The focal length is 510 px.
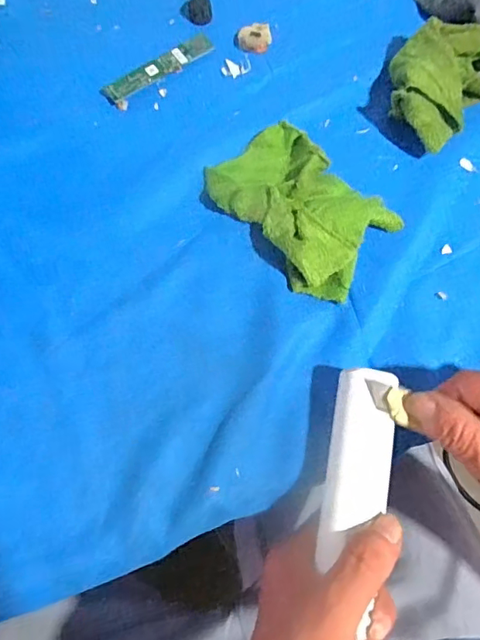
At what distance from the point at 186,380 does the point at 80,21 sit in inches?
12.15

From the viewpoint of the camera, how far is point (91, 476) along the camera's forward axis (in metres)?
0.308

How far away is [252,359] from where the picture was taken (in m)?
0.331

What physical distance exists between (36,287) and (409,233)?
0.264 m

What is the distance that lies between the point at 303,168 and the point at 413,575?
30.5 centimetres

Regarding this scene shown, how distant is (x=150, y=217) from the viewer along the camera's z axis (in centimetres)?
36.5

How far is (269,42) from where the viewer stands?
0.408m

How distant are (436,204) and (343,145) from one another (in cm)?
8.2

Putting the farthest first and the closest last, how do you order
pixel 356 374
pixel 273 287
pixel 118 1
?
pixel 118 1 > pixel 273 287 > pixel 356 374

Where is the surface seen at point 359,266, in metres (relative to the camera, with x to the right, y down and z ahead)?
(0.082, -0.037, 0.350)

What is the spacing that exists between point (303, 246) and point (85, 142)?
188 mm

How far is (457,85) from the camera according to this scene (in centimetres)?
37.2

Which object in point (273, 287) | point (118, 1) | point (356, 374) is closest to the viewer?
point (356, 374)

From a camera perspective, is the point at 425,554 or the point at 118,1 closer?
the point at 425,554

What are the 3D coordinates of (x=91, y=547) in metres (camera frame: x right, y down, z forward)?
(-0.086, 0.132, 0.295)

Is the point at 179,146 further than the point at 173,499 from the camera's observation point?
Yes

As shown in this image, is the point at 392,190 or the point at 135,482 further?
the point at 392,190

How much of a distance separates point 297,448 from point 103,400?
0.416 ft

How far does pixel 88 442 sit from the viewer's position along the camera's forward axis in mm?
316

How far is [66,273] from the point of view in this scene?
34.8 cm

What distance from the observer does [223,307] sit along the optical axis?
34.2cm

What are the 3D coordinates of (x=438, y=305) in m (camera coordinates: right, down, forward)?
(0.136, -0.010, 0.349)

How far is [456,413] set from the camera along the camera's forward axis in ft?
0.888
